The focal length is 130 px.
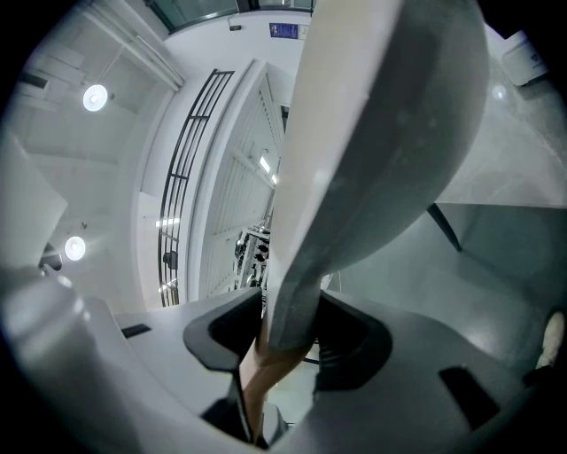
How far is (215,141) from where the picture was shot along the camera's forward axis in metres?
1.96

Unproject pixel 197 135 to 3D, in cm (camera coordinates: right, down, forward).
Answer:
(-177.7, -183.3, 209.3)

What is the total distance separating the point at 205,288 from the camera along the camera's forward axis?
293.4cm

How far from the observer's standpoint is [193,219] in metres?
2.24

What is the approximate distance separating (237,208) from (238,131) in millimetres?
2082

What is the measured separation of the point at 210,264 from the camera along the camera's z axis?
306.9 centimetres

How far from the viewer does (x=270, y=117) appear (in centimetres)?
353.1

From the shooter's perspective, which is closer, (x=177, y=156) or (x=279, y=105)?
(x=177, y=156)

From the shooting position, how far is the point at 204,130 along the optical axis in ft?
6.74

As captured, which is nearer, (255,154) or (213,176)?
(213,176)

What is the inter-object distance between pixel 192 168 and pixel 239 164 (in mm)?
1219

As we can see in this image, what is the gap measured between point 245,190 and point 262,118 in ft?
7.10

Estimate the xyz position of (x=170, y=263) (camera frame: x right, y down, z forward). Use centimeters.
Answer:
(-298.6, 96.7, 278.2)

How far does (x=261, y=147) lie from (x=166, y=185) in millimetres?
2933

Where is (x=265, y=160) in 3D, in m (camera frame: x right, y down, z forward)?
(-0.649, -2.120, 3.990)

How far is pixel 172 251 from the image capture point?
9.005ft

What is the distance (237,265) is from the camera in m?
2.62

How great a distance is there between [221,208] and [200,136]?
1.58 metres

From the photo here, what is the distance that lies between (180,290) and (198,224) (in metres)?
1.79

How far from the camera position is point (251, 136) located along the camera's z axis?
119.40 inches
